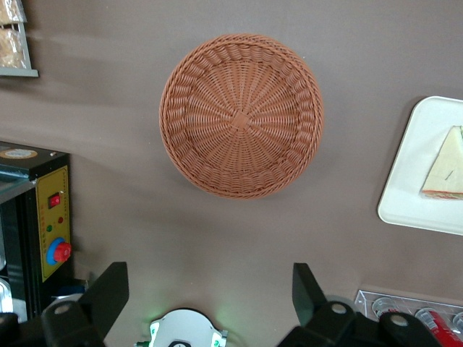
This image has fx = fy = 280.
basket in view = yes
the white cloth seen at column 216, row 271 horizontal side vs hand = not visible
